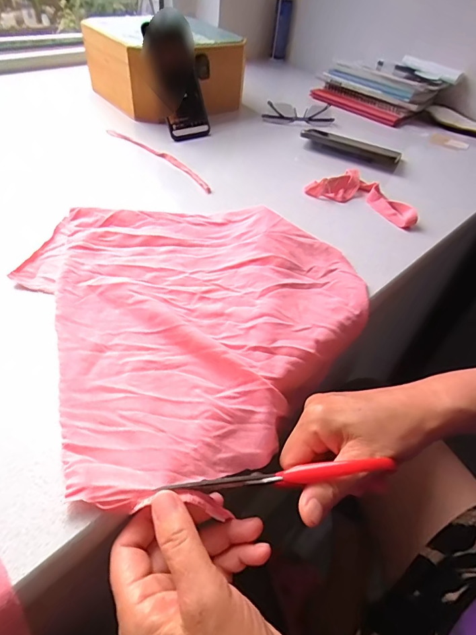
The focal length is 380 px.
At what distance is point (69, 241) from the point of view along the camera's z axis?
0.410m

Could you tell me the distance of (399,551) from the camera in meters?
0.515

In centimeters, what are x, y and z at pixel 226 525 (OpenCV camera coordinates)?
(-0.7, 13.7, 25.1)

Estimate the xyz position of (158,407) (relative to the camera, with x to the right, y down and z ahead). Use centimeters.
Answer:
(-5.9, 6.7, 28.1)

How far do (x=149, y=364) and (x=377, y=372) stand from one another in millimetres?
969

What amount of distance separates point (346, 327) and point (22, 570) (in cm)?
29.9

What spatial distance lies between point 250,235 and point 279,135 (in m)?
0.342

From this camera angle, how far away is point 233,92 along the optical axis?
72.9cm

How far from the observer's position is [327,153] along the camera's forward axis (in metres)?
0.653

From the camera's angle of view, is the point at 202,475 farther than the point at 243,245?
No

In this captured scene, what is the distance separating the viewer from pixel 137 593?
200 mm

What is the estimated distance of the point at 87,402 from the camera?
28.0 cm

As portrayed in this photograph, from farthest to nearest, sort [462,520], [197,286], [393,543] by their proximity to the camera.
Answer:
[393,543] > [462,520] > [197,286]

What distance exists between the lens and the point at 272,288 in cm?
37.4

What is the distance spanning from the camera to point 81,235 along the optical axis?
0.410 meters

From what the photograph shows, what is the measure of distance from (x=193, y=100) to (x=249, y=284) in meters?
0.429

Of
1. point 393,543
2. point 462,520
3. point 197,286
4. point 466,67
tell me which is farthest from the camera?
point 466,67

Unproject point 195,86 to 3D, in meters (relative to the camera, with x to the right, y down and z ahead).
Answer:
(-0.071, -0.386, 0.637)

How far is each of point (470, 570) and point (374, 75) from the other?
89.0cm

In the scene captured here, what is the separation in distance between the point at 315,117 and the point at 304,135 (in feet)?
0.547

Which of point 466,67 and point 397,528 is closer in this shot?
point 397,528

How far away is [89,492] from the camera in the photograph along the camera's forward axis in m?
0.227

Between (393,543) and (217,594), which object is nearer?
(217,594)
